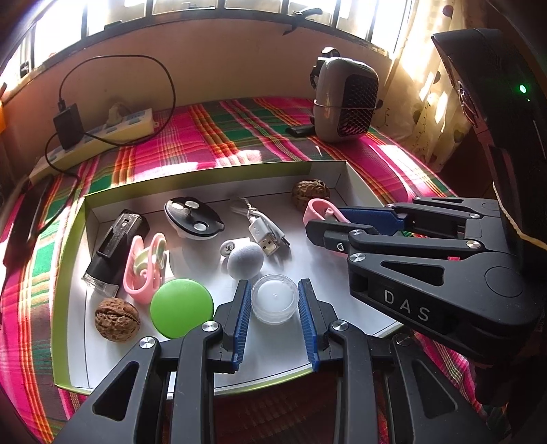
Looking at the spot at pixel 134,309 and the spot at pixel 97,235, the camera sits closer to the spot at pixel 134,309.
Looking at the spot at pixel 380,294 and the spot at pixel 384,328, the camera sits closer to the spot at pixel 380,294.
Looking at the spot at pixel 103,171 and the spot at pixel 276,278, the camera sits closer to the spot at pixel 276,278.
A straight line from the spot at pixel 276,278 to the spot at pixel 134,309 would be 88 millimetres long.
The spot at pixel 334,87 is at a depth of 216 millimetres.
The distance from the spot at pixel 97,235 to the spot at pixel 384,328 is 244 millimetres.
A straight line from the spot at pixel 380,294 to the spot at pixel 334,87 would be 258 millimetres long.
